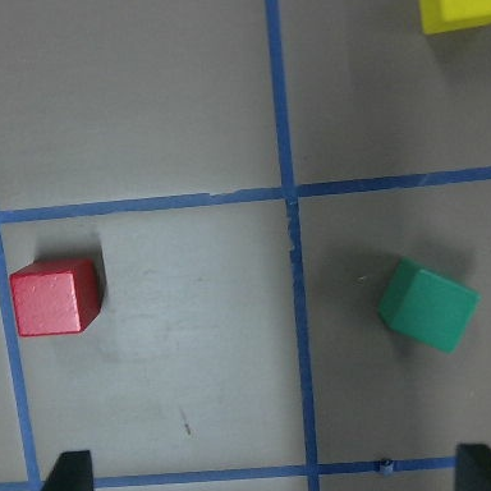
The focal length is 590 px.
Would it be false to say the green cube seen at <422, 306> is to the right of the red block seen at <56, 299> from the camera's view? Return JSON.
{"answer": "no"}

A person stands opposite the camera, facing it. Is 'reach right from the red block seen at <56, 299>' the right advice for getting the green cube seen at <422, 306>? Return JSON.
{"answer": "no"}

